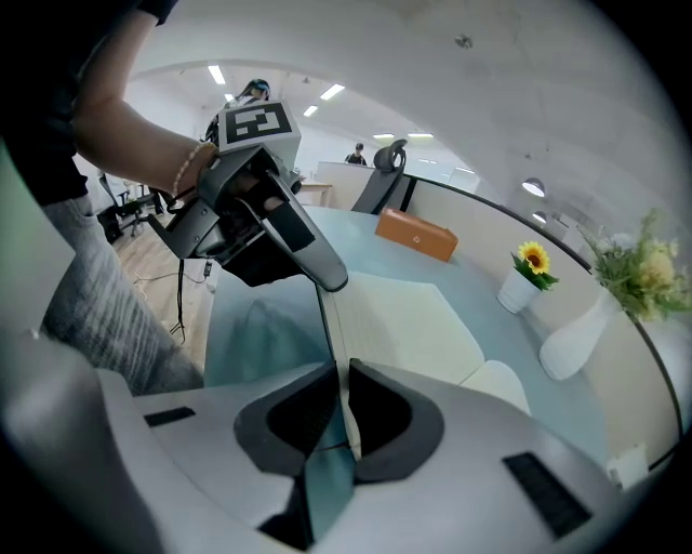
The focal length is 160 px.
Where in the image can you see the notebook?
[400,324]

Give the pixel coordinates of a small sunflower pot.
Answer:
(524, 282)

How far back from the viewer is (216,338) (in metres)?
0.130

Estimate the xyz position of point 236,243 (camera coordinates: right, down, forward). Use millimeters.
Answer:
(-103, -35, 136)

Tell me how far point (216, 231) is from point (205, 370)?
0.385 ft

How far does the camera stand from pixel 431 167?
13.050 feet

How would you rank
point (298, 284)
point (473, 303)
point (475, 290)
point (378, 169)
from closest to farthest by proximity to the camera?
point (298, 284)
point (473, 303)
point (475, 290)
point (378, 169)

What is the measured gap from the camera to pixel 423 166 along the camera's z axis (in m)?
4.037

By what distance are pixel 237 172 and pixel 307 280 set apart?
16.6cm

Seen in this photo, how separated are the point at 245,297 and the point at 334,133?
5799mm

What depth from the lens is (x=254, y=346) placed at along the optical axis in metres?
0.137

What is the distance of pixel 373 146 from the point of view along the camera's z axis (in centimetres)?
421.9

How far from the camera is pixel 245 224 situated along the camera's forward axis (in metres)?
0.129

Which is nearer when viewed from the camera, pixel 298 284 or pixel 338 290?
pixel 338 290

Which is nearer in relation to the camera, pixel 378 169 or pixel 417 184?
pixel 417 184

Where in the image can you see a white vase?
(584, 335)

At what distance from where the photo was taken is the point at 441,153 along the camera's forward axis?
360.0 cm

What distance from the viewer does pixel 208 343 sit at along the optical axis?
0.123 meters

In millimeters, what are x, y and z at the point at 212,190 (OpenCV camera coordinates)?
(-89, -60, 83)

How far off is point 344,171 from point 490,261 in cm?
146.0
